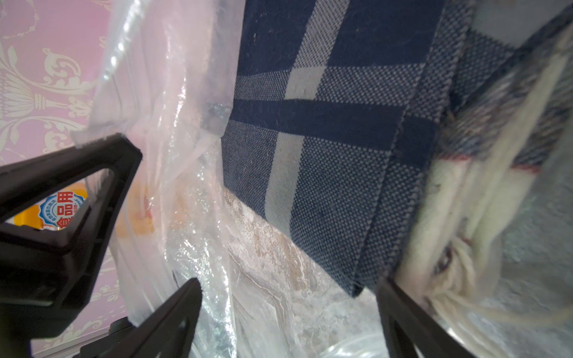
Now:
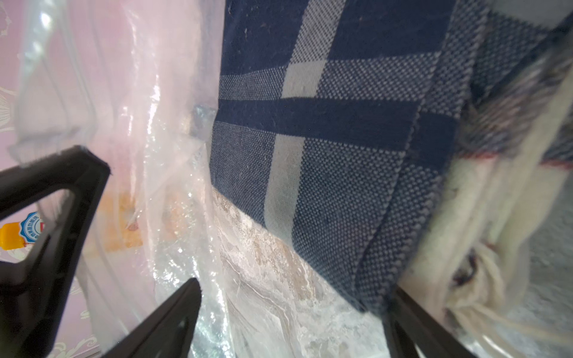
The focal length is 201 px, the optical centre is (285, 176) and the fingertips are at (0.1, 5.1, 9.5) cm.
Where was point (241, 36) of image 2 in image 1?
[250, 40]
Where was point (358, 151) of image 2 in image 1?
[350, 150]
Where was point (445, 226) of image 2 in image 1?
[430, 221]
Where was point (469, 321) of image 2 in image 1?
[444, 308]
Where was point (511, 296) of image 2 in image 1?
[482, 287]
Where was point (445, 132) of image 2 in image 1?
[426, 134]
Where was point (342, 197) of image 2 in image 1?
[335, 191]
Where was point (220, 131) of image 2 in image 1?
[228, 128]
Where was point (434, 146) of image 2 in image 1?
[417, 147]
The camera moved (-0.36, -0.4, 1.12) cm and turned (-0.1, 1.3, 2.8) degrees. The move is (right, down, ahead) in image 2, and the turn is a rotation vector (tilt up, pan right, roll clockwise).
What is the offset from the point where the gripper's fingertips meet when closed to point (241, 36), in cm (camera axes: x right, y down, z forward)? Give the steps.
In image 1: (250, 40)
Lens distortion: small
Without the rotation = (250, 40) rotated by (0.1, -1.3, -2.8) degrees = (239, 41)
Shift in y = 41 − 36 = 5 px, too small to triangulate
Estimated depth ≈ 17.3 cm
Right of the camera ≈ -3.9 cm
Down from the camera ≈ -11.2 cm
From the fingertips = (right, down, depth) − fingertips = (-3.9, -11.2, 17.3) − (0.1, 5.1, 9.5) = (-4.0, -16.3, 7.8) cm
Between the fingers? no
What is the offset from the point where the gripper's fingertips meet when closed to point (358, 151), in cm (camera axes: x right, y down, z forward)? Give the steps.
In image 1: (350, 150)
Lens distortion: small
Without the rotation = (350, 150) rotated by (0.1, -1.3, -2.8) degrees = (344, 147)
Shift in x = 344 − 358 = -14 px
Pixels from centre = 344 − 285 = 59 px
Depth = (focal length × move right − pixels from centre × move ahead) / shift = (201 × (-0.36) − 59 × 1.12) / (-14) = (-72.36 − 66.08) / (-14) = -138.44 / (-14) = 9.9 cm
Right of the camera ≈ 3.5 cm
Down from the camera ≈ -1.1 cm
From the fingertips = (right, down, depth) − fingertips = (3.5, -1.1, 9.9) − (0.1, 5.1, 9.5) = (3.4, -6.2, 0.4) cm
Between the fingers? no
